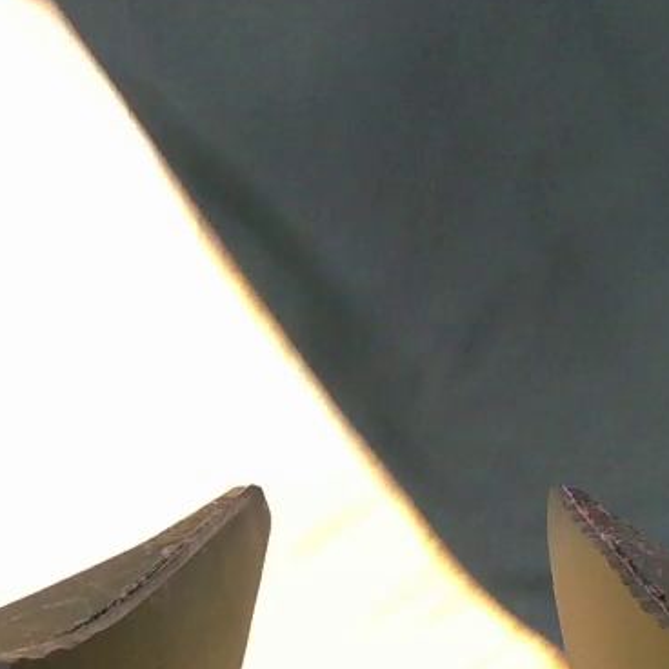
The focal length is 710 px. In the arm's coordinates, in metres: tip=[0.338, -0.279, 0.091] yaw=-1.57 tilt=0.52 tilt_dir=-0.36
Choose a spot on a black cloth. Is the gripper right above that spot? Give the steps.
Black cloth: at (649, 242)
Spot straight below the gripper: (369, 388)
Gap right in the image ~ 0.083 m
Gap up in the image ~ 0.040 m
Image right, in the arm's axes = (cos(yaw), sin(yaw)) = (cos(-1.57), sin(-1.57)) = (0.001, -1.000)
Image up, in the arm's axes = (-sin(yaw), cos(yaw)) = (1.000, 0.001)
Move = gap right * image right + gap up * image up = 0.083 * (0.001, -1.000) + 0.040 * (1.000, 0.001) = (0.040, -0.083) m
Goal = tip + move = (0.338, -0.279) + (0.040, -0.083) = (0.378, -0.362) m
Length of the move = sqrt(0.040**2 + (-0.083)**2) = 0.092 m
Lined up (within 0.02 m)? 0.092 >= 0.02, so no
